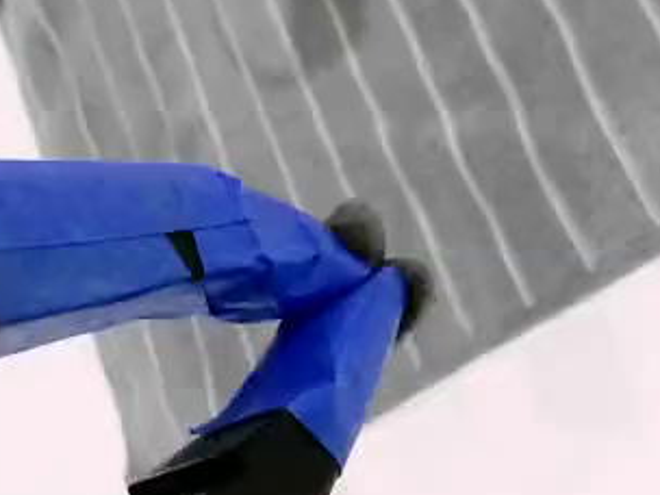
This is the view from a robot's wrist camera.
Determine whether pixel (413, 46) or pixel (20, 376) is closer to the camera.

pixel (413, 46)

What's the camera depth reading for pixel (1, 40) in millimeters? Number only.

574

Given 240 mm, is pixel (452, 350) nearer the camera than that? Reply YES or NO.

NO

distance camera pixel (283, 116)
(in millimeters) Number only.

384

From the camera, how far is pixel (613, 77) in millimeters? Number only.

272

